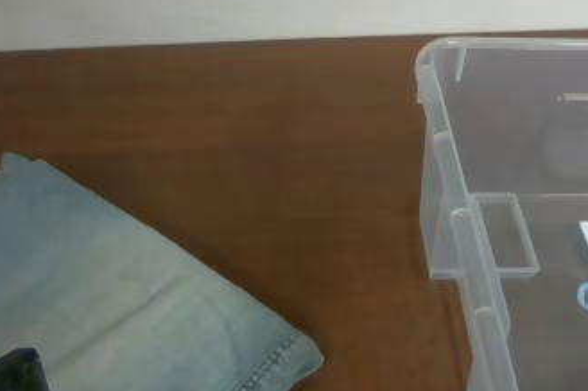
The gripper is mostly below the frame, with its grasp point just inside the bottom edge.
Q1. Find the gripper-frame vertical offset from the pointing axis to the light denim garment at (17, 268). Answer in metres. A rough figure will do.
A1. Down 0.13 metres.

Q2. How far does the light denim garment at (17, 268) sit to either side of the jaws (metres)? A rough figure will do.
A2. Left 0.19 metres.

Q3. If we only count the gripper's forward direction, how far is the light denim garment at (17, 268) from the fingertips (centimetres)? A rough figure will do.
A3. 22 centimetres.

